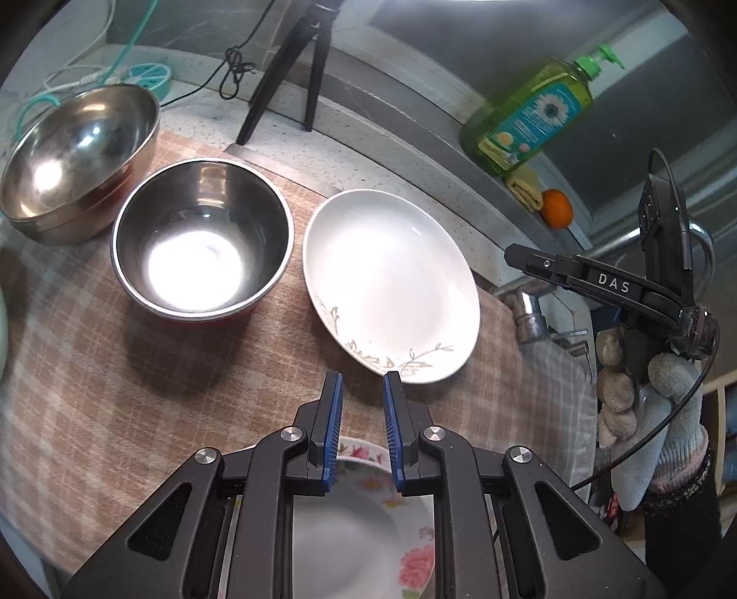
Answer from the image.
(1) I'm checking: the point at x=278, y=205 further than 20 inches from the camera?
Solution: No.
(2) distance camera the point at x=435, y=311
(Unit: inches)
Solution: 10.6 inches.
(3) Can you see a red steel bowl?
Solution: Yes.
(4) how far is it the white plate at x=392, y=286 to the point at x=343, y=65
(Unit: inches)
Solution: 12.9 inches.
